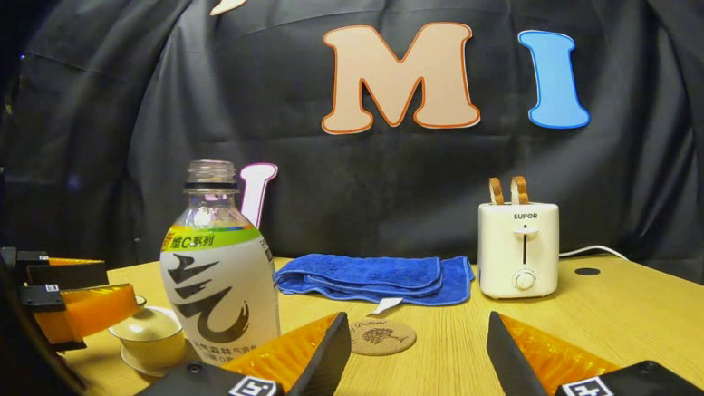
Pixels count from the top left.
the point at (226, 182) range from camera ... 13.3 cm.
straight-line distance the round brown coaster seen at (381, 335) to the point at (419, 382) ... 10.4 cm.
range to the point at (480, 383) ... 18.6 cm.
the point at (219, 31) to the point at (242, 205) straight line ... 66.5 cm.
lens-to-round brown coaster seen at (381, 335) distance ... 30.7 cm.
